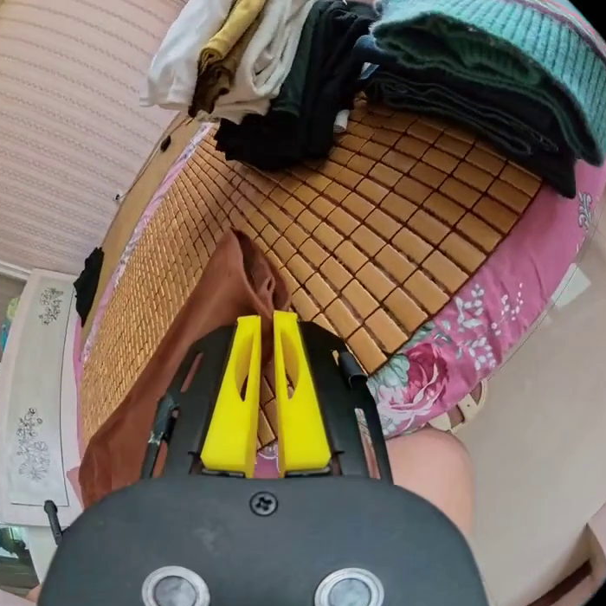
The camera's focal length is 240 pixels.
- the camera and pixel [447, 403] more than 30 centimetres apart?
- Nope
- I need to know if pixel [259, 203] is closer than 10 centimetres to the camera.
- Nope
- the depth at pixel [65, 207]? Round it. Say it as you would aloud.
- One hundred fourteen centimetres
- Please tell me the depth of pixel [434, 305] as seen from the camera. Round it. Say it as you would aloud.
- Eighteen centimetres
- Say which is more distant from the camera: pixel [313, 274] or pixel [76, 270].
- Pixel [76, 270]
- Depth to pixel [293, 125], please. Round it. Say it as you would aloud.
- Twenty-five centimetres
